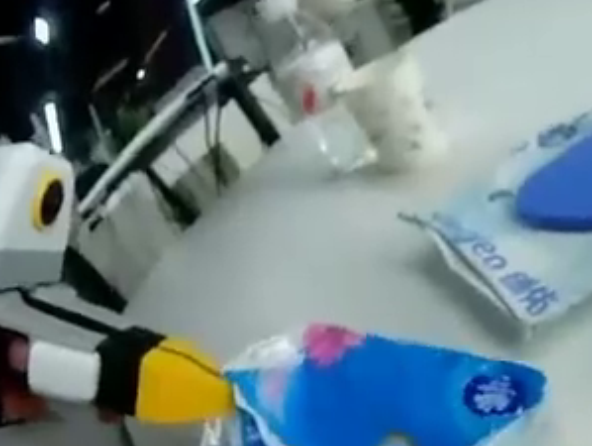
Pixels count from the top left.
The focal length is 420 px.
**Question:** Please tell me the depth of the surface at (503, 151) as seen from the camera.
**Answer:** 10.4 in

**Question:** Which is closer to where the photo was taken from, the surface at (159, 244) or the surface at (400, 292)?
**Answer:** The surface at (400, 292)

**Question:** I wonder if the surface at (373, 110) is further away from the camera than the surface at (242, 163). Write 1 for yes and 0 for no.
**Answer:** 0

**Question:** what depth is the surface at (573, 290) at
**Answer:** 5.4 in

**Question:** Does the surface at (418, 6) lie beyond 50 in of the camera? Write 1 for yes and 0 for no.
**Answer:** 1

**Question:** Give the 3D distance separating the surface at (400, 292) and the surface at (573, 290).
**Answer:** 3.8 in

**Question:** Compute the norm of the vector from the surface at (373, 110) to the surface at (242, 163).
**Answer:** 64.7 in

